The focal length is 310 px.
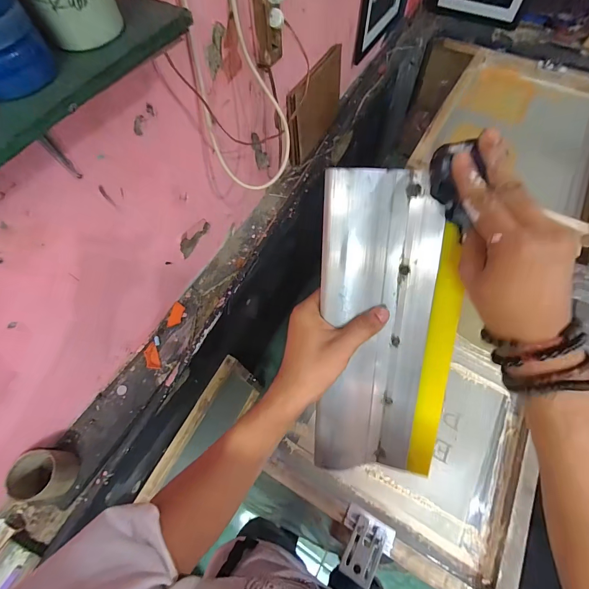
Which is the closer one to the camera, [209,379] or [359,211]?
[359,211]

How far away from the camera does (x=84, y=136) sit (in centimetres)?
45.3

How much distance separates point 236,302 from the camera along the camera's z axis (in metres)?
1.057

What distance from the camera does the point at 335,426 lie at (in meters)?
0.375

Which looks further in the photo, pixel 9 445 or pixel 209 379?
pixel 209 379

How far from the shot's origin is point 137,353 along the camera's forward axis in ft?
2.757

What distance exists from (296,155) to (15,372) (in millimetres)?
965

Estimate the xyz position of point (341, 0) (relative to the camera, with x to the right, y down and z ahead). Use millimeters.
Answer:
(145, -900, 937)

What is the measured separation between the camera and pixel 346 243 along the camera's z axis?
300 millimetres

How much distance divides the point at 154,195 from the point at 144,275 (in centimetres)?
19.4

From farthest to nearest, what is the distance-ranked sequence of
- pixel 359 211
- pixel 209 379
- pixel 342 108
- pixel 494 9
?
pixel 494 9
pixel 342 108
pixel 209 379
pixel 359 211

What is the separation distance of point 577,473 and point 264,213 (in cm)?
94.5

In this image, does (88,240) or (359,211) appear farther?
(88,240)

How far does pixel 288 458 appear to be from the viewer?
59.3 cm

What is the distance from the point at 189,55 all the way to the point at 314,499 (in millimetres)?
813

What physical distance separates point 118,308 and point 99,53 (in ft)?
1.653

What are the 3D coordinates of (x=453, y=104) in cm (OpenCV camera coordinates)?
(48.5, -57.9, 93.7)

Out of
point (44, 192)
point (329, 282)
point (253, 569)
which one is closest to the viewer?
point (329, 282)

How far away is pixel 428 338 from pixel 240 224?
793 mm

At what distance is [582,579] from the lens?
0.230m

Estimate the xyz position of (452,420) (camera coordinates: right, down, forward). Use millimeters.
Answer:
(317, 250, 627)

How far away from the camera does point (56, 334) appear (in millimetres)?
602

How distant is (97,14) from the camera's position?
334mm
